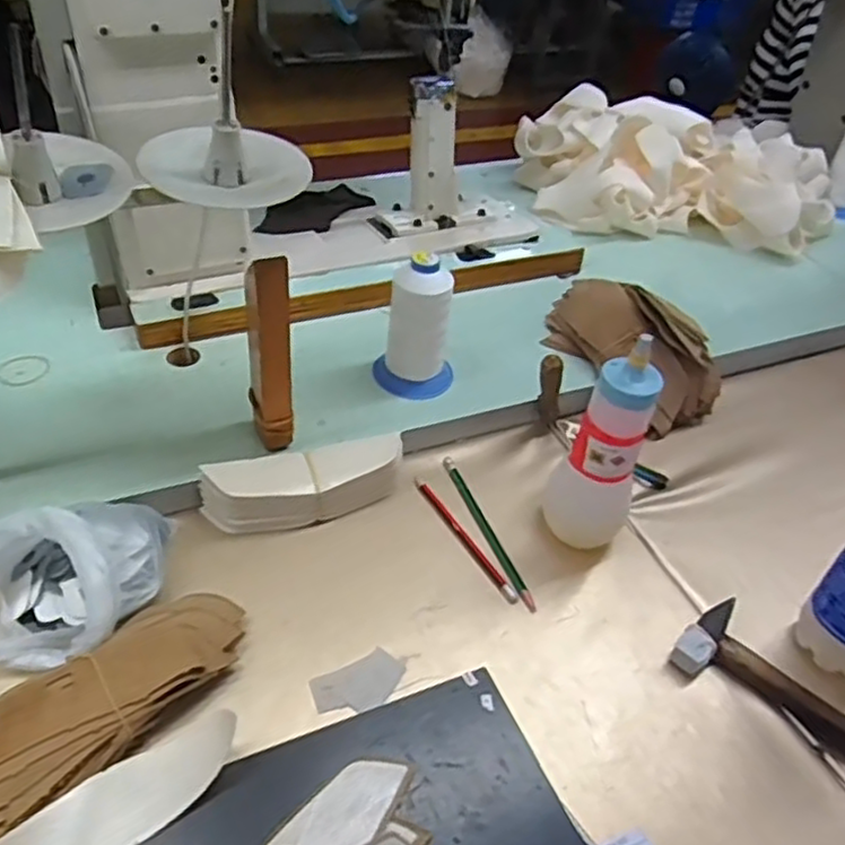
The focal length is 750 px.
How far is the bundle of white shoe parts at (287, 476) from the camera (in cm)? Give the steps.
Opposite edges: (201, 505), (399, 471)
Real size parallel to the image plane: about 17.6 cm
Apparent size = sqrt((399 - 201)^2 + (505 - 471)^2) = 201 px
Depth = focal length * real size / apparent size = 750 * 17.6 / 201 = 65.7 cm
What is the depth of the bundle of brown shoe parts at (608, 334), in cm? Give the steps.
Opposite edges: (568, 288), (711, 412)
Real size parallel to the image plane: about 20.2 cm
Apparent size = sqrt((711 - 568)^2 + (412 - 288)^2) = 189 px
Depth = focal length * real size / apparent size = 750 * 20.2 / 189 = 80.2 cm
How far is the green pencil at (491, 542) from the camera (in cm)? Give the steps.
Opposite edges: (444, 458), (535, 612)
Real size parallel to the image plane: about 15.7 cm
Apparent size = sqrt((535 - 444)^2 + (612 - 458)^2) = 179 px
Depth = focal length * real size / apparent size = 750 * 15.7 / 179 = 65.8 cm
